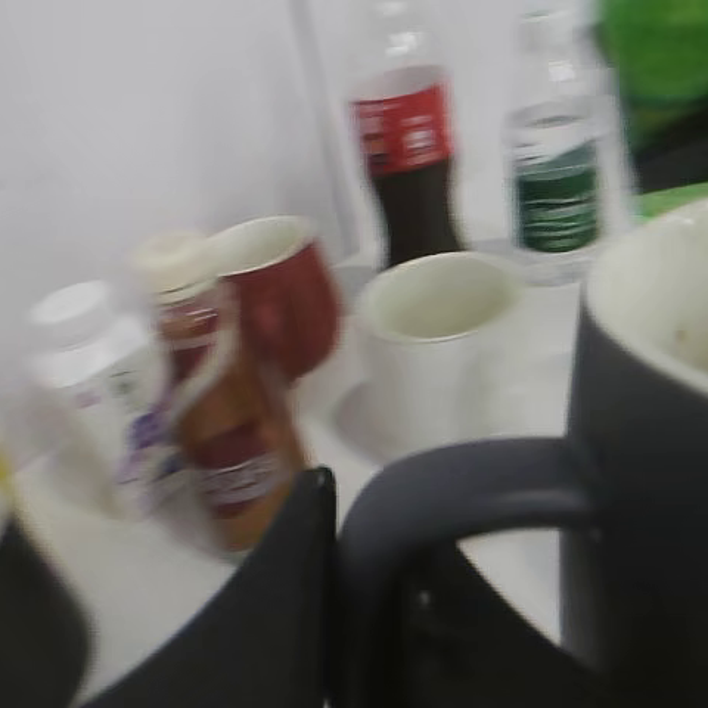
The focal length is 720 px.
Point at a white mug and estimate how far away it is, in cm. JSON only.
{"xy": [440, 317], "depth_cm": 38.8}
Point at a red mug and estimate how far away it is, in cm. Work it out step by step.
Position in the image: (272, 258)
Opposite edges: (257, 220), (315, 367)
Size in pixels = √((315 - 257)² + (367 - 220)²) = 158 px
Physical size ≈ 10.9 cm
Distance from the camera = focal length · physical size / size in pixels = 720 · 10.9 / 158 = 49.7 cm
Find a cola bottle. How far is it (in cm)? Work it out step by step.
Position in the image: (400, 80)
Opposite edges: (359, 134), (449, 126)
Size in pixels = √((449 - 359)² + (134 - 126)²) = 90 px
Physical size ≈ 5.4 cm
Distance from the camera = focal length · physical size / size in pixels = 720 · 5.4 / 90 = 43.2 cm
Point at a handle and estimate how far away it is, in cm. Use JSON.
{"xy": [435, 497], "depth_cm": 8.5}
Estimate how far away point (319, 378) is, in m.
0.471
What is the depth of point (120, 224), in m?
0.475
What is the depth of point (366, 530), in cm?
8.9
